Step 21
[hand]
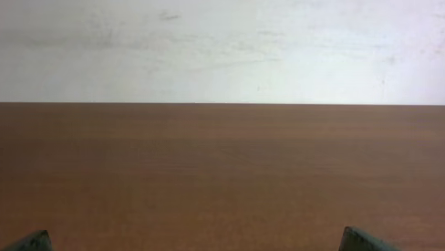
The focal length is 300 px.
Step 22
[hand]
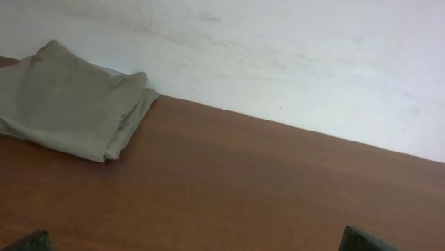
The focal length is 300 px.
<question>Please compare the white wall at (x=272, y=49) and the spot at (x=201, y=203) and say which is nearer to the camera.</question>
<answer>the spot at (x=201, y=203)</answer>
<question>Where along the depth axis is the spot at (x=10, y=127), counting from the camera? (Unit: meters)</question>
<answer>0.364 m</answer>
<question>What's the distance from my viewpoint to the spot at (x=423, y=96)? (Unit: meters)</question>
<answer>0.626 m</answer>
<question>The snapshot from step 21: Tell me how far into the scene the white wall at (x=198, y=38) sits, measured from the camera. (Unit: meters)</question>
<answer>0.578 m</answer>
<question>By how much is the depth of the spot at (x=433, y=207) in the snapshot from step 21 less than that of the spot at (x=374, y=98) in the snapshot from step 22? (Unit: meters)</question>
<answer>0.245 m</answer>
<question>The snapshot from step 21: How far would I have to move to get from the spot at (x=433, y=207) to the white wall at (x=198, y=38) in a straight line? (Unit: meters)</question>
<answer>0.455 m</answer>
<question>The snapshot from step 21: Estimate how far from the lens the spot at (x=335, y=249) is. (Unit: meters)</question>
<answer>0.313 m</answer>
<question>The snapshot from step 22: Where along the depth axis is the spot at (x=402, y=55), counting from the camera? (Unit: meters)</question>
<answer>0.590 m</answer>
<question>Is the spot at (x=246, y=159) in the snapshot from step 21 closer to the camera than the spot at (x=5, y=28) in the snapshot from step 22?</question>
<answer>yes</answer>
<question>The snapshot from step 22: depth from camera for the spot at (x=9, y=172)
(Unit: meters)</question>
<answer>0.319 m</answer>
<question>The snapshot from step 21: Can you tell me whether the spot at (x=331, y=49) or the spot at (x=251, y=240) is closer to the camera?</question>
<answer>the spot at (x=251, y=240)</answer>
